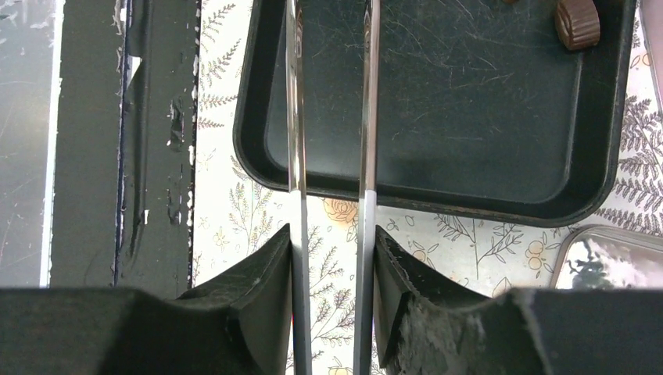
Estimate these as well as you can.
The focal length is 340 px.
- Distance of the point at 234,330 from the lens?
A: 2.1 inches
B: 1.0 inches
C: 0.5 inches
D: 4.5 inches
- A
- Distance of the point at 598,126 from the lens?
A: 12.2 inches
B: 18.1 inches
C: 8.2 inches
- C
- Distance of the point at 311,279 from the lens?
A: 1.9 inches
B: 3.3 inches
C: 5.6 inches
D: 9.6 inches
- D
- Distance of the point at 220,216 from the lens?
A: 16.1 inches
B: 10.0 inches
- B
